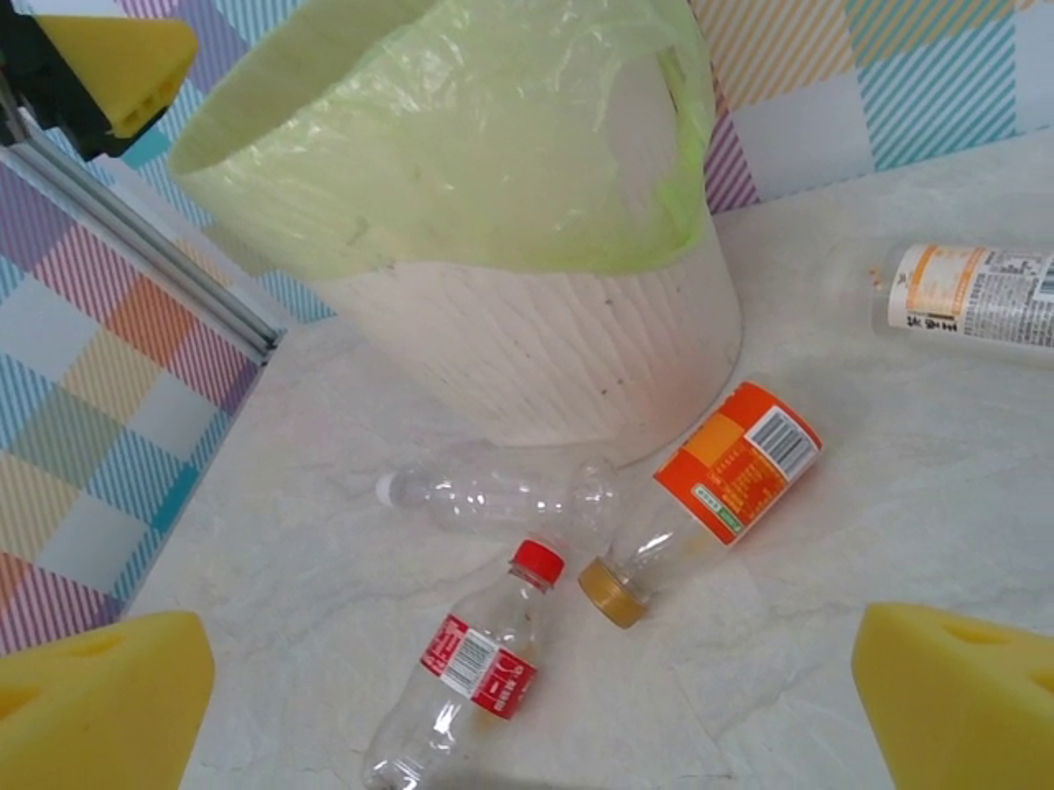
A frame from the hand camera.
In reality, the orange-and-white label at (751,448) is 74mm wide.
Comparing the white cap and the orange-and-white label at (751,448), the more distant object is the white cap.
